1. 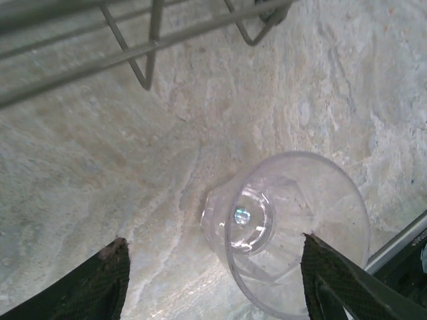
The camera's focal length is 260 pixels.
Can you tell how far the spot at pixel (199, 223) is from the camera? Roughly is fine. I'd estimate 20 centimeters.
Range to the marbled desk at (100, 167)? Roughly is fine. Around 19 centimeters.
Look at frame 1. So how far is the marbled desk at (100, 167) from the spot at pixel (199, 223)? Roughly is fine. That's roughly 9 centimeters.
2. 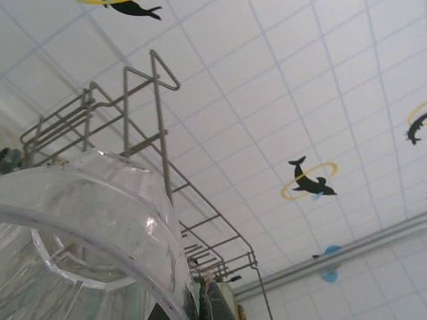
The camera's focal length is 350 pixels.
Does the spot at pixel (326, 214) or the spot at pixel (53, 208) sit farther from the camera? The spot at pixel (326, 214), I'd say.
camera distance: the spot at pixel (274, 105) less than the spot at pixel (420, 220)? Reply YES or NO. YES
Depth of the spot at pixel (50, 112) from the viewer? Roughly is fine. It's roughly 52 centimeters from the lens.
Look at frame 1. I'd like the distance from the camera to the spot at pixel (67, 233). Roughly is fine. The depth is 18 centimeters.
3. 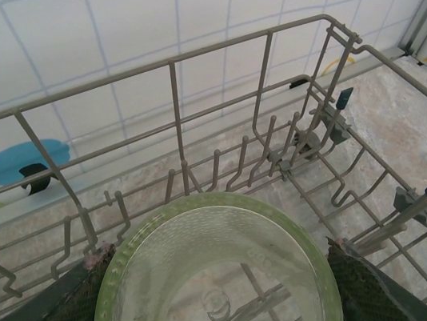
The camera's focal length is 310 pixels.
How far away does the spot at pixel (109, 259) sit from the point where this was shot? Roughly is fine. Around 9 centimeters.
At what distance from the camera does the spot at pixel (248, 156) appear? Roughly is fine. Around 37 centimeters.
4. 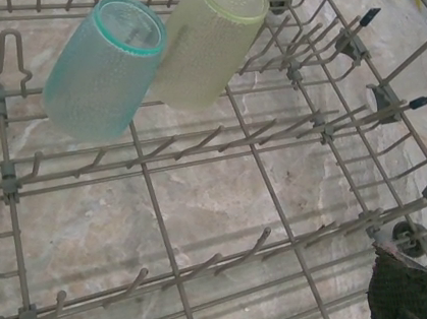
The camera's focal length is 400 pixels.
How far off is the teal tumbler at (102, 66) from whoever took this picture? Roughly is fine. I'd estimate 26 centimeters.
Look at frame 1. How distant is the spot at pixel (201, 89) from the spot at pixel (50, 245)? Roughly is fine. roughly 16 centimeters
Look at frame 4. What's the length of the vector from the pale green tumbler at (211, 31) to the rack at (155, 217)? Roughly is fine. Roughly 17 centimeters in a straight line.
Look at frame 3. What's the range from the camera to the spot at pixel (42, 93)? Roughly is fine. It's roughly 29 centimeters from the lens.
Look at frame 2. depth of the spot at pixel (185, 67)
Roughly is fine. It's roughly 52 centimeters from the lens.
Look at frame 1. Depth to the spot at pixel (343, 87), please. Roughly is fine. Roughly 26 centimeters.
